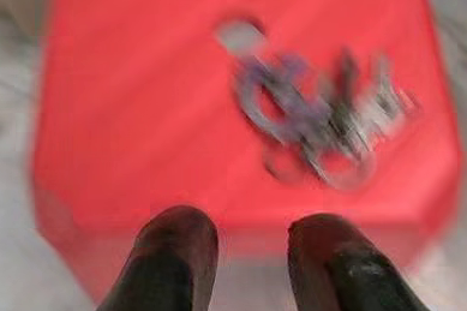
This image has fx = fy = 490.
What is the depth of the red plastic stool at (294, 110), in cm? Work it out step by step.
Actual size ≈ 25.1 cm
Edges: (39, 110), (454, 110)
Apparent size = 454 − 39 = 415 px
Distance from the camera = focal length × actual size ÷ apparent size = 490 × 25.1 ÷ 415 = 29.6 cm
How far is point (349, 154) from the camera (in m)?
0.275
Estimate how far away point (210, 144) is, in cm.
28.1
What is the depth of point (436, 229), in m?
0.275
